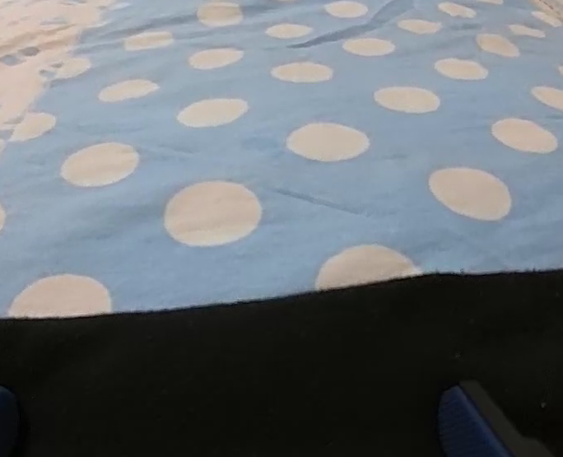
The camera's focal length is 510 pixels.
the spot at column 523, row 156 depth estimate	19.5 cm
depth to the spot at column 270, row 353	11.0 cm
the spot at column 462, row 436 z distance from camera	9.2 cm
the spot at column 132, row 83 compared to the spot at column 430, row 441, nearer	The spot at column 430, row 441
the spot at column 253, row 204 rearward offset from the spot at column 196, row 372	6.3 cm
